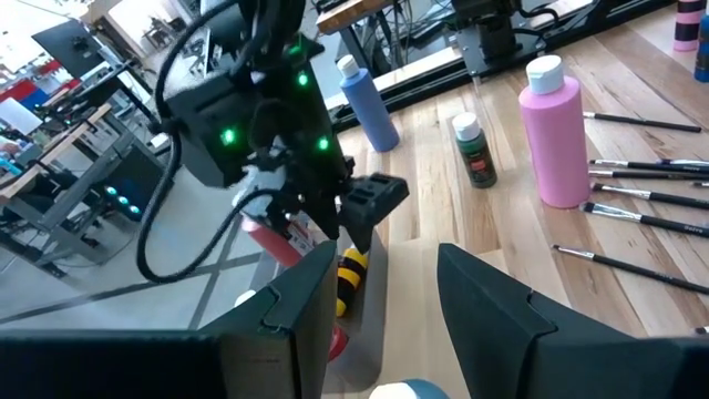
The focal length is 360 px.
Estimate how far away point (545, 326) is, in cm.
6.0
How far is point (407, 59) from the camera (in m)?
2.570
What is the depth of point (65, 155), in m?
3.275
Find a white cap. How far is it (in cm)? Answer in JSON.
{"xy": [545, 68], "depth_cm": 30.1}
